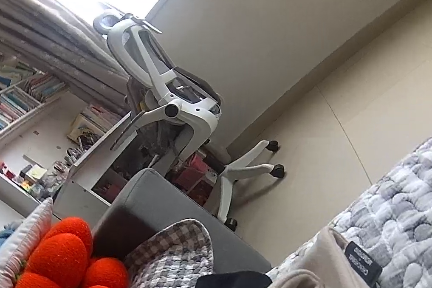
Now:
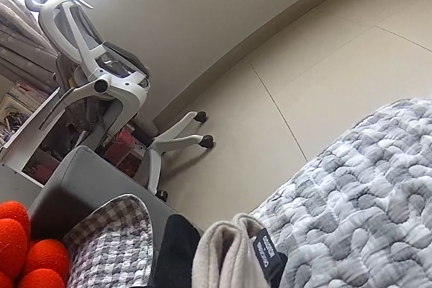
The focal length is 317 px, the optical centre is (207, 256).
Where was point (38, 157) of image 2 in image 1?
[110, 177]
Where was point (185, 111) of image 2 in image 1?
[258, 139]
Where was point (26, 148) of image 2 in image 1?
[97, 168]
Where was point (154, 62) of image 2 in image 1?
[225, 89]
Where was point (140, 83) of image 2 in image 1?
[211, 109]
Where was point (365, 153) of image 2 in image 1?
[424, 177]
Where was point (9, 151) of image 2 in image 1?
[79, 169]
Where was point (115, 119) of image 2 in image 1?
[186, 144]
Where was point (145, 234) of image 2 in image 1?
[205, 260]
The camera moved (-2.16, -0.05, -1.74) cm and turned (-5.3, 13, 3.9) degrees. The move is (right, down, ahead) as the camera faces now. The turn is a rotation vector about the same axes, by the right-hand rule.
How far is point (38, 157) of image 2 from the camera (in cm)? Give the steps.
Same point in image 1: (110, 177)
Lens distortion: too large to triangulate
Depth by eye ≈ 151.8 cm
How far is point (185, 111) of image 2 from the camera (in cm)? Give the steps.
Same point in image 1: (258, 139)
Lens distortion: too large to triangulate
Depth by eye ≈ 194.5 cm
